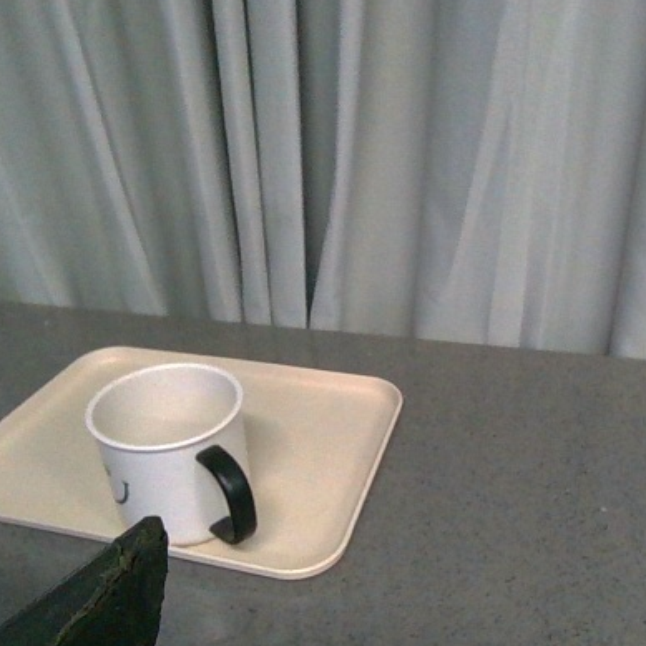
Prompt: Depth-wise, which is further back, the mug or the plate?
Response: the plate

Prompt: will need to grip the mug, how wide is it
Give it in centimetres. A rough figure will do.
Response: 8 centimetres

Prompt: What is the true length of the mug, not its size in pixels? Give it in centimetres. A rough figure will do.
Response: 12 centimetres

